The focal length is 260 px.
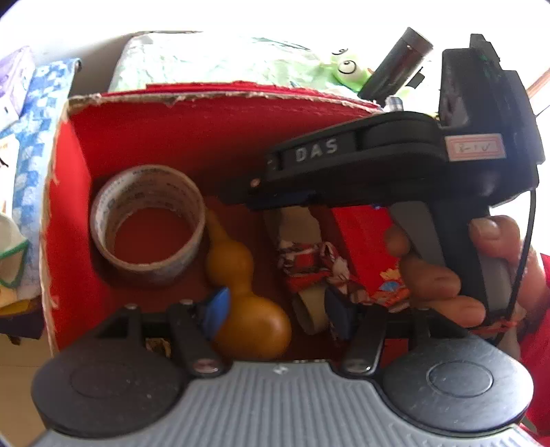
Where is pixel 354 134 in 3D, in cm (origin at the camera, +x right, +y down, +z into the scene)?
(2.9, -3.8, 9.6)

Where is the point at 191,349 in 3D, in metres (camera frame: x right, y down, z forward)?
(-0.027, 0.036, 0.067)

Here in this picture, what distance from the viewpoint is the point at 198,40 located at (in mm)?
357

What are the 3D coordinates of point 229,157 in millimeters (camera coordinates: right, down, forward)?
(-44, -57, 197)

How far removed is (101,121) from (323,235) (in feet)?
0.686

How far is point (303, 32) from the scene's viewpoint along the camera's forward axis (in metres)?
0.473

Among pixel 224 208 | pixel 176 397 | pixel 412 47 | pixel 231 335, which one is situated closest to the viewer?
pixel 176 397

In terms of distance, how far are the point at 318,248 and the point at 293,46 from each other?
1.594 ft

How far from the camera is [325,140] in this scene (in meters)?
0.105

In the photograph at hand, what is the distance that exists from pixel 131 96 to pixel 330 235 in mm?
201

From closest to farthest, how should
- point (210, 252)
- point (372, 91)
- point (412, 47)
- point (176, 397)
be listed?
point (176, 397) → point (210, 252) → point (412, 47) → point (372, 91)

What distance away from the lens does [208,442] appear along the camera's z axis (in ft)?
0.113

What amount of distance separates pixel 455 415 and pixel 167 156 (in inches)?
8.06

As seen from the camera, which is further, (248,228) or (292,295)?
(248,228)

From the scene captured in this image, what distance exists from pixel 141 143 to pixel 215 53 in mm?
330

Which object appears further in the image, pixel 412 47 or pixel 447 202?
pixel 412 47

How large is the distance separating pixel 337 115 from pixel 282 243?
117mm

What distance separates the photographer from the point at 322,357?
0.214 m

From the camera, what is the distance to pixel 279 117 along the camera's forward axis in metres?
0.174

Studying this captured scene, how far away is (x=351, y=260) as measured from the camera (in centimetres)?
22.5

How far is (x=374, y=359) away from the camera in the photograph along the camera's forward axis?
0.204ft

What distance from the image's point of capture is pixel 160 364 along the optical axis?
0.182 feet
